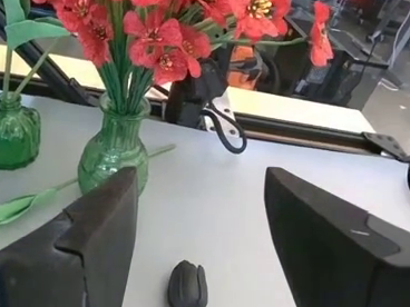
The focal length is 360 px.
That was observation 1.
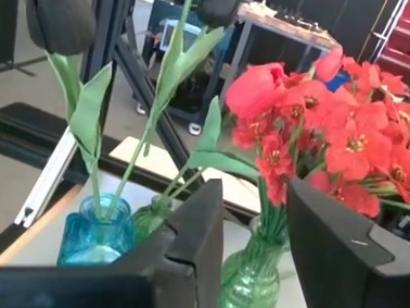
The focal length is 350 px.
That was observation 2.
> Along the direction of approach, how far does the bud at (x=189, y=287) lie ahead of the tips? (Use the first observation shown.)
14.9 centimeters
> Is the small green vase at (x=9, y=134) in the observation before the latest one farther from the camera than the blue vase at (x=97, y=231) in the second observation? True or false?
true
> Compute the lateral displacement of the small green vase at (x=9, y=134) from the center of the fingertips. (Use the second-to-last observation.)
18.7 centimeters to the left
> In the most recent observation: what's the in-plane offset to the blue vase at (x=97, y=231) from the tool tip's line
12.3 centimeters to the left, then 13.6 centimeters down
